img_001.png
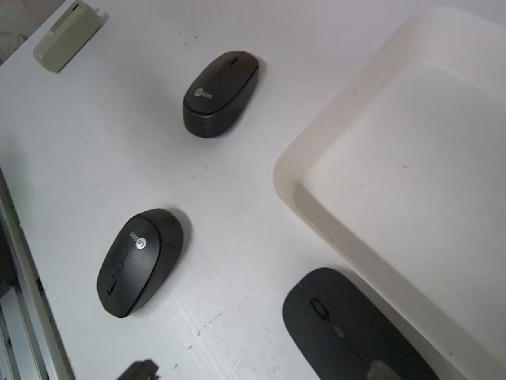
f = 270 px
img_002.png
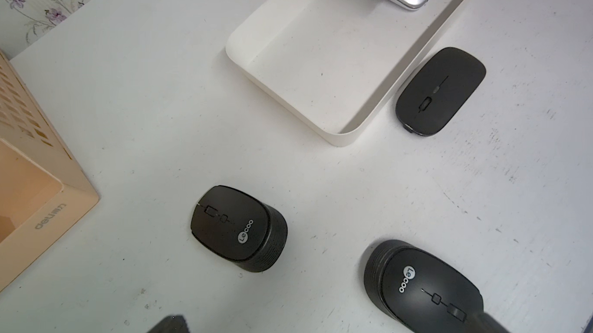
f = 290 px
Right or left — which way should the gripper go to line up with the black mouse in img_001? left
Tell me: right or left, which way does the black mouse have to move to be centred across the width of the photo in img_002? left
